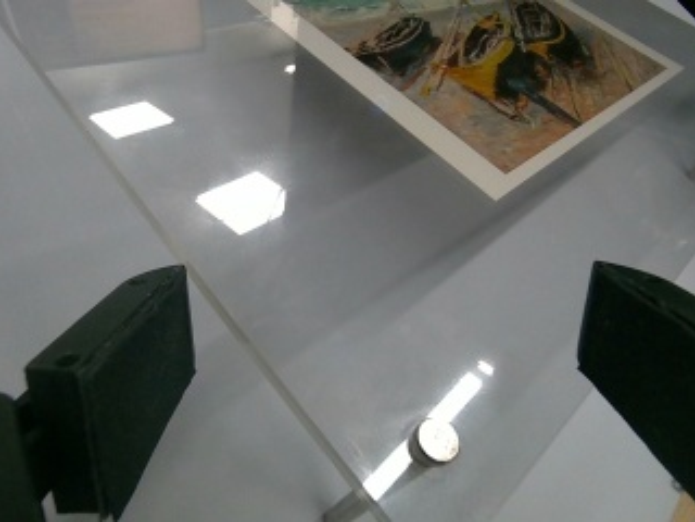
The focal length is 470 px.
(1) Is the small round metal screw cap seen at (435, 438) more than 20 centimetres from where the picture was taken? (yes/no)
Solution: No
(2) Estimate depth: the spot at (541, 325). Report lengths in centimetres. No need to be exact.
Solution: 19
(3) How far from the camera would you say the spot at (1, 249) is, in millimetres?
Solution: 124
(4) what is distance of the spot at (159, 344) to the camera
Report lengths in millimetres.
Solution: 77
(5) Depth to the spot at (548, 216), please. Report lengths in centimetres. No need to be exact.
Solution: 23
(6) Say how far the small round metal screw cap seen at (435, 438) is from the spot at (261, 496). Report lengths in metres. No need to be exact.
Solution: 0.07
